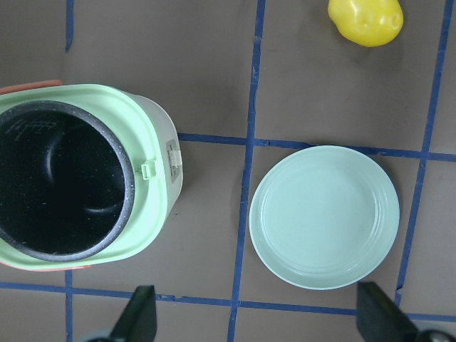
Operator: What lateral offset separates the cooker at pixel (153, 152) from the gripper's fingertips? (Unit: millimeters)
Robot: left: 81
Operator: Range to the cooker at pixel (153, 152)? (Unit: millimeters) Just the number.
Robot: 294
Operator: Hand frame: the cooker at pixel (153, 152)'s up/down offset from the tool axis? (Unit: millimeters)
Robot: up: 62
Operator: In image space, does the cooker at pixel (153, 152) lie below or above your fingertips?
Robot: above
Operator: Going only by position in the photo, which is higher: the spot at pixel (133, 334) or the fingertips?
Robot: the fingertips
